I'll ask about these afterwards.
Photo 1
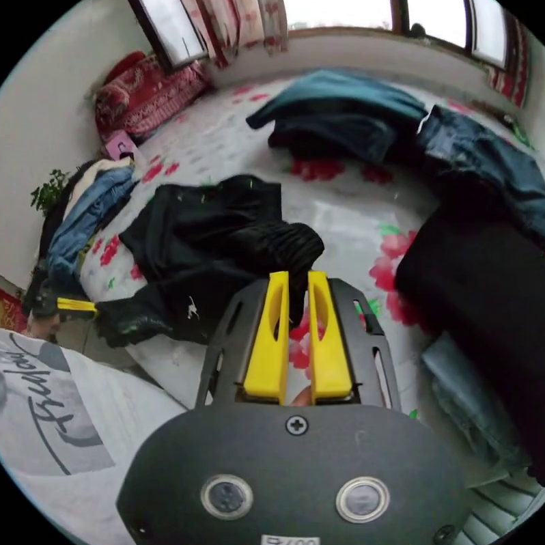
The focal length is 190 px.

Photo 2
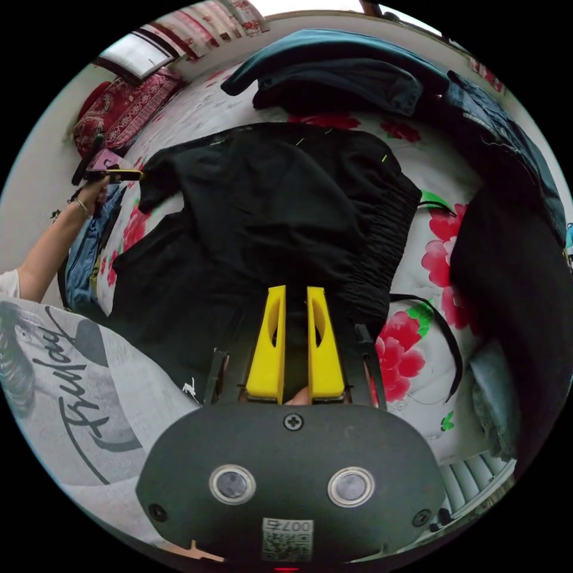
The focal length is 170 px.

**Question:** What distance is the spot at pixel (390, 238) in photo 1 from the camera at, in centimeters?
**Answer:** 28.7 centimeters

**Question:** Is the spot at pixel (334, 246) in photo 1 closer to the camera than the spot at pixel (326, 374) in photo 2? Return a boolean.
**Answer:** false

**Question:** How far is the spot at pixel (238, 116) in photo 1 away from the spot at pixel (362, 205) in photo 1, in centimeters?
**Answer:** 76.1 centimeters

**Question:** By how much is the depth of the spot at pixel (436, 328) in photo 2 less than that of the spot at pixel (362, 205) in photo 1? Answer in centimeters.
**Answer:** 18.2 centimeters

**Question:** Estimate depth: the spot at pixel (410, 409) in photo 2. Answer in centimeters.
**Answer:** 14.5 centimeters

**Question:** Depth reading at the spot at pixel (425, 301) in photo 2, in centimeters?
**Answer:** 15.3 centimeters

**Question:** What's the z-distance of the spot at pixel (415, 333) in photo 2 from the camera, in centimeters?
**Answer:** 15.5 centimeters

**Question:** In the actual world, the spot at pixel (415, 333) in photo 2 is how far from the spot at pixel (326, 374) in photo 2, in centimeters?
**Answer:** 15.7 centimeters

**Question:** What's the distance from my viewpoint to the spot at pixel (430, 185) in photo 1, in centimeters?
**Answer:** 31.1 centimeters

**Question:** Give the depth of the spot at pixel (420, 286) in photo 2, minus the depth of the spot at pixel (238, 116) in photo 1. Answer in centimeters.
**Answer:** -54.5 centimeters

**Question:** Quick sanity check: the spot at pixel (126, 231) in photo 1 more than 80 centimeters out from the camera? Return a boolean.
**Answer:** false

